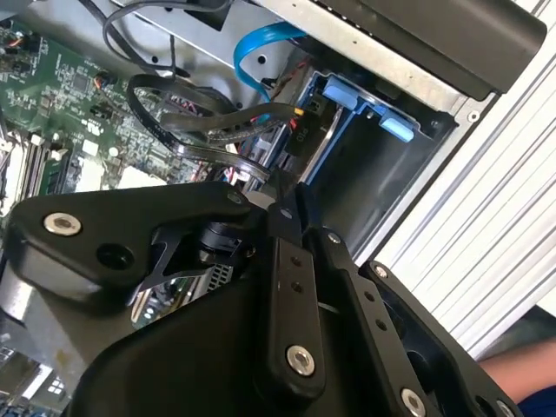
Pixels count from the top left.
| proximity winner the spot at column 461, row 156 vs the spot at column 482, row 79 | the spot at column 482, row 79 |
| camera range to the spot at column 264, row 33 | 14.7 centimeters |
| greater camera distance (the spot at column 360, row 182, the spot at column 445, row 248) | the spot at column 445, row 248 |
